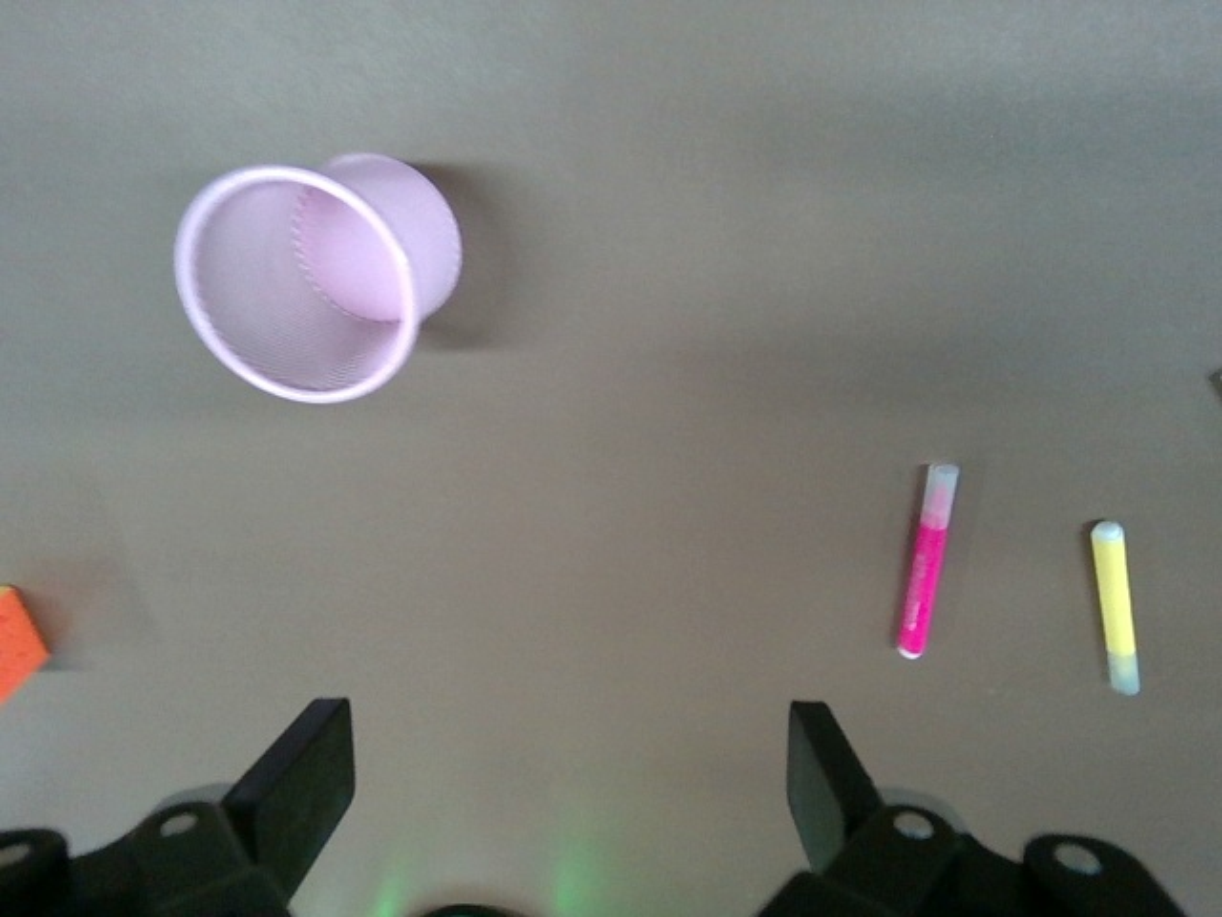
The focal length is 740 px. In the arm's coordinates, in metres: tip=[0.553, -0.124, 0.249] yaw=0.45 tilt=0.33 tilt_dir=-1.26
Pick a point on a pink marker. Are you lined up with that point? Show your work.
Pink marker: pixel (944, 476)
Going straight down, the gripper lands at: (617, 395)
Error right in the image ≈ 0.177 m
Error up in the image ≈ -0.047 m
Image right, in the arm's axes = (cos(yaw), sin(yaw)) = (cos(0.45), sin(0.45)) = (0.900, 0.435)
Image up, in the arm's axes = (-sin(yaw), cos(yaw)) = (-0.435, 0.900)
Move = error right × image right + error up × image up = 0.177 × (0.900, 0.435) + (-0.047) × (-0.435, 0.900) = (0.180, 0.035) m
New position = tip + move = (0.553, -0.124) + (0.180, 0.035) = (0.733, -0.089) m
Distance to move = √(0.180² + 0.035²) = 0.183 m
Lined up (within 0.02 m)? 0.183 ≥ 0.02, so no
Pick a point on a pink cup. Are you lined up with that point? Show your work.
Pink cup: pixel (312, 276)
Going straight down, the gripper lands at: (617, 395)
Error right in the image ≈ -0.145 m
Error up in the image ≈ 0.068 m
Image right, in the arm's axes = (cos(yaw), sin(yaw)) = (cos(0.45), sin(0.45)) = (0.900, 0.435)
Image up, in the arm's axes = (-sin(yaw), cos(yaw)) = (-0.435, 0.900)
Move = error right × image right + error up × image up = -0.145 × (0.900, 0.435) + 0.068 × (-0.435, 0.900) = (-0.160, -0.002) m
New position = tip + move = (0.553, -0.124) + (-0.160, -0.002) = (0.393, -0.126) m
Distance to move = √((-0.160)² + (-0.002)²) = 0.160 m
Lined up (within 0.02 m)? 0.160 ≥ 0.02, so no
